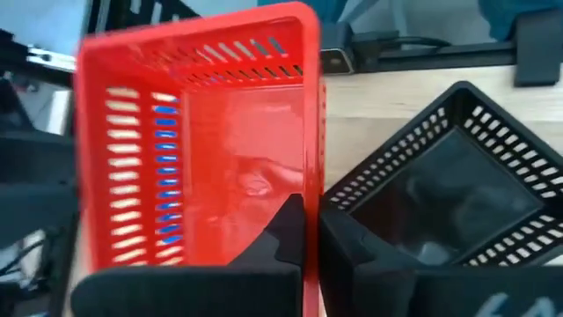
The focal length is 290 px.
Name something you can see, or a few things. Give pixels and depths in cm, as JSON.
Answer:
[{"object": "lifted red basket", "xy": [198, 142], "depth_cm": 15.9}]

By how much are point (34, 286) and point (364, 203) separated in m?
0.542

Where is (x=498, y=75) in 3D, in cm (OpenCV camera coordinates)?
(16.8, -6.7, 22.1)

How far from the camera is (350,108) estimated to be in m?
0.275

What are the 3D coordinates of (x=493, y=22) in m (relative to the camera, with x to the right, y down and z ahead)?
(0.170, -0.113, 0.229)

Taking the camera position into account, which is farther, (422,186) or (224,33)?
(422,186)

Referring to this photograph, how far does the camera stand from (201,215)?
0.159 meters

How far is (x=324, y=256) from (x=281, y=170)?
6.1 centimetres

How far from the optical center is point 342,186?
21.6 centimetres

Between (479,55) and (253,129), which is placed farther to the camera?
(479,55)

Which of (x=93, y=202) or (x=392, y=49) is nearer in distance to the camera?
(x=93, y=202)

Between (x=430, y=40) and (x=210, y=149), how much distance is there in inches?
8.13

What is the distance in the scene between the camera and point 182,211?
0.536 feet

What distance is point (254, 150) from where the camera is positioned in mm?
146

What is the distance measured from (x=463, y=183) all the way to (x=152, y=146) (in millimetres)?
224

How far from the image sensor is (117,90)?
13.5cm

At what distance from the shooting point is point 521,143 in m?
0.183

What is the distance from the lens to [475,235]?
0.214 metres
